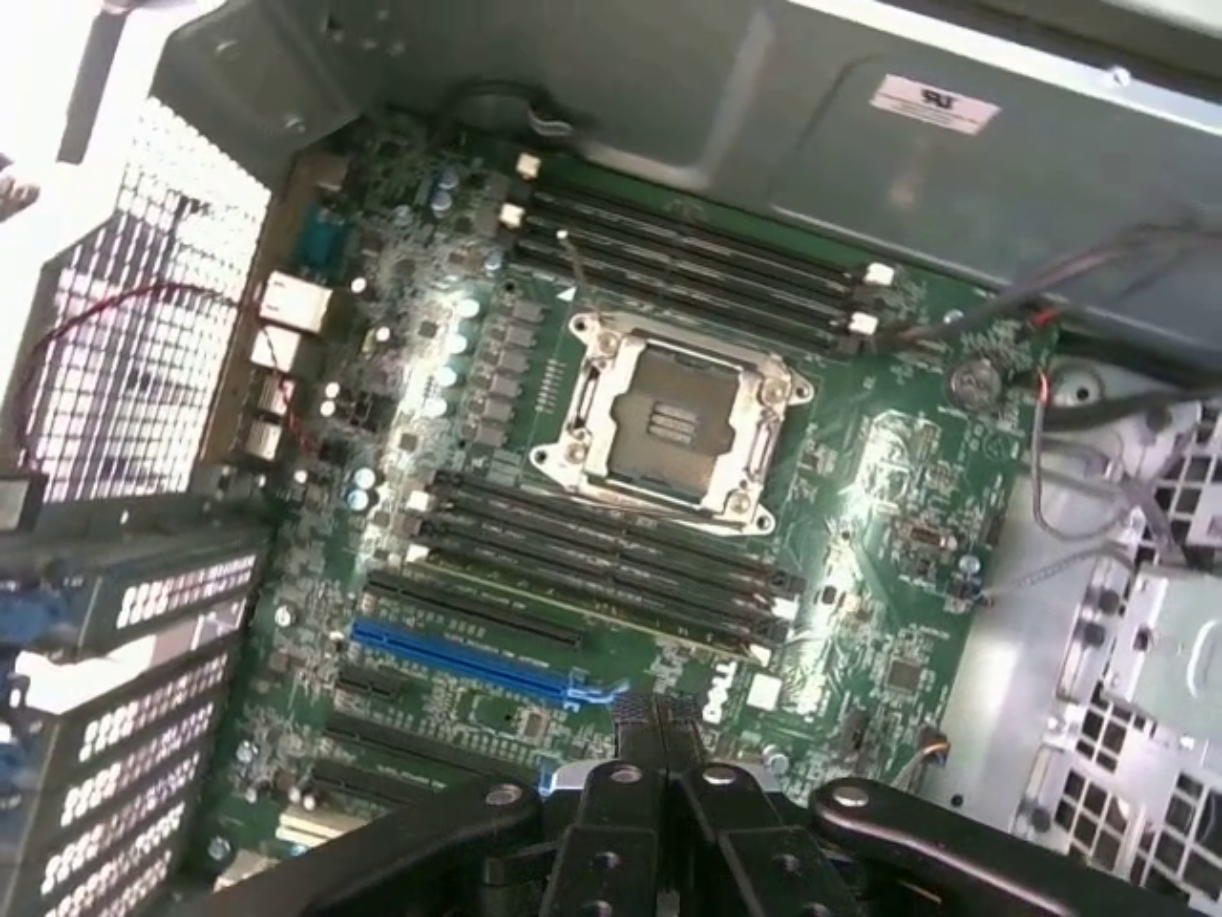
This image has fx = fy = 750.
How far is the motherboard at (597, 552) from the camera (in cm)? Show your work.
True span ≈ 29.1 cm
Edge pixels: (279, 481), (965, 636)
Span in pixels = √((965 - 279)² + (636 - 481)²) = 703 px
Distance from the camera = focal length · true span / span in pixels = 750 · 29.1 / 703 = 31.0 cm
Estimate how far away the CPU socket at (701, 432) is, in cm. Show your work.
True span ≈ 8.3 cm
Edge pixels: (573, 396), (771, 452)
Span in pixels = √((771 - 573)² + (452 - 396)²) = 206 px
Distance from the camera = focal length · true span / span in pixels = 750 · 8.3 / 206 = 30.2 cm
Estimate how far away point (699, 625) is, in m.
0.308
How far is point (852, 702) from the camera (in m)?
0.312
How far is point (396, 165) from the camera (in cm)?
30.7
